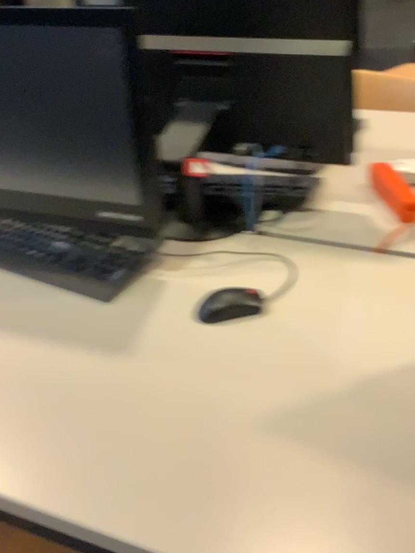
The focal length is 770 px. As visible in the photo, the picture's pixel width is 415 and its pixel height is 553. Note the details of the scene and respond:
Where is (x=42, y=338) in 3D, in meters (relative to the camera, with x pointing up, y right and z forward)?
(-0.10, -0.26, 1.24)

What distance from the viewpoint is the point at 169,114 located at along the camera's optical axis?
4.86 ft

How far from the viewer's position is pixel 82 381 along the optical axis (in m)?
1.14

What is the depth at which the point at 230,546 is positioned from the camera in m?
0.87

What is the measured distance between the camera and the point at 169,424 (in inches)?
40.9

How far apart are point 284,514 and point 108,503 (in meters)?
0.21

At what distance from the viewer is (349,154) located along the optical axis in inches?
66.8

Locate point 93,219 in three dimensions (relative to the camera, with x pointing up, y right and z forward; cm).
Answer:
(11, -22, 148)

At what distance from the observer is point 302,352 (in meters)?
1.14

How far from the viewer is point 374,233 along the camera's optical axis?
4.68ft

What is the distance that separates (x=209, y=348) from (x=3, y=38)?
64 centimetres

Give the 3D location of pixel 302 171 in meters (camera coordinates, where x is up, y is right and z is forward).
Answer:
(0.22, 0.20, 1.63)

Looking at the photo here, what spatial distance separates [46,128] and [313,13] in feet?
1.69

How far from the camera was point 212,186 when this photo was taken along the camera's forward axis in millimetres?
1459

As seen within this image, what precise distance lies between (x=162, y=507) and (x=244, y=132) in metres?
0.80

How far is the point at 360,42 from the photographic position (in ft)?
4.38

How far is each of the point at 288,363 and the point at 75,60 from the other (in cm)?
60
